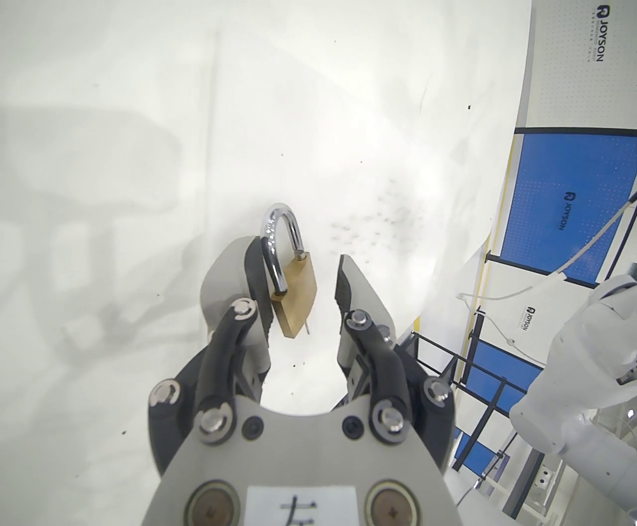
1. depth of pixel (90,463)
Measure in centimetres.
It's roughly 12.1 centimetres from the lens.
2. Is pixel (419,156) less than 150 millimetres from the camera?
Nope.
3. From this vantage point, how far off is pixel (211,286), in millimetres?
Roughly 100 millimetres from the viewpoint.
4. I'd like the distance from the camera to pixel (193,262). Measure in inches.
4.8 inches.
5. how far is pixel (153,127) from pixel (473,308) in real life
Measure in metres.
approx 4.156 metres
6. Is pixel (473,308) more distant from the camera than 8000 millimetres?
Nope.
